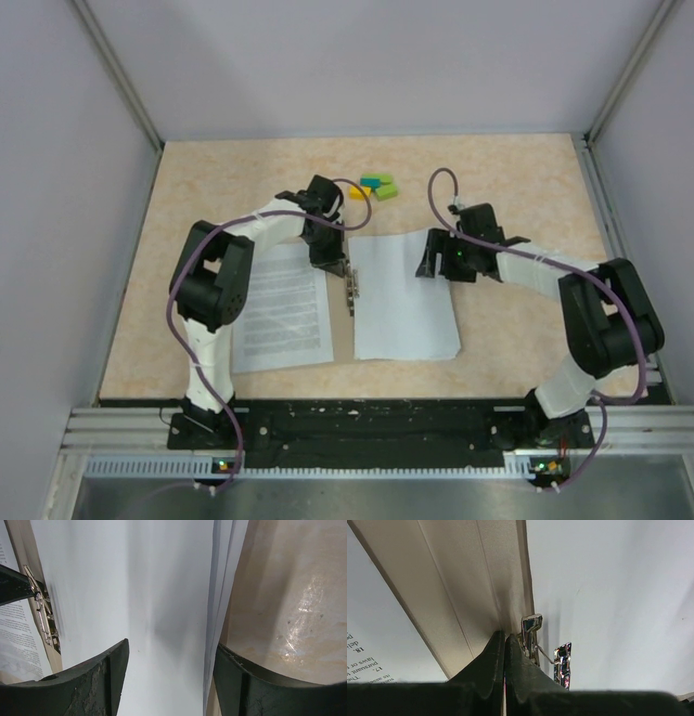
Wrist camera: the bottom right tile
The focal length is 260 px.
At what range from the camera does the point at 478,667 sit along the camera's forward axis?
0.093 meters

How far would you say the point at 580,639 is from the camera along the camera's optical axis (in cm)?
18.8

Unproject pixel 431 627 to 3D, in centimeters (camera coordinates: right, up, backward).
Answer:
(-4.6, -0.5, -12.9)

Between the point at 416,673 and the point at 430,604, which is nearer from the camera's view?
the point at 430,604

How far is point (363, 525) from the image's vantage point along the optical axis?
0.088m

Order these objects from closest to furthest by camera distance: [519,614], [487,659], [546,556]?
[487,659] → [546,556] → [519,614]

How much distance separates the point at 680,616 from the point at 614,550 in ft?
0.400

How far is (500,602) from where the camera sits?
0.446ft

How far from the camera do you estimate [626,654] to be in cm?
23.0

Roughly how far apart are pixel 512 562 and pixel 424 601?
4.6 centimetres

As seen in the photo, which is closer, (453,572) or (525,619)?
(453,572)

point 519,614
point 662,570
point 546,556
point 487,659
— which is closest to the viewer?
point 487,659

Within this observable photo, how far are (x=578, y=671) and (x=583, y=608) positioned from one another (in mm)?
75

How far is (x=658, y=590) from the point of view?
0.184 metres

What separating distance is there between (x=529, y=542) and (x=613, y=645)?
0.131 metres

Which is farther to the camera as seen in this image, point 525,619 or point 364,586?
point 525,619

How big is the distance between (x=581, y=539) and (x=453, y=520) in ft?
0.213

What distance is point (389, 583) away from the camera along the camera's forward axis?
10.5cm

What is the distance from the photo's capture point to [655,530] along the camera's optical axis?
14.4 centimetres

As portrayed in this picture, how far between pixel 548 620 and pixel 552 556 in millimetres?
46

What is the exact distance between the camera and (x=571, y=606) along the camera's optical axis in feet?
0.524

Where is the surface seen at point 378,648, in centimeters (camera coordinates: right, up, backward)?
(-7.3, -1.6, -12.6)

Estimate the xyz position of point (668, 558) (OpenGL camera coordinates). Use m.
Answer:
(0.093, 0.038, -0.165)
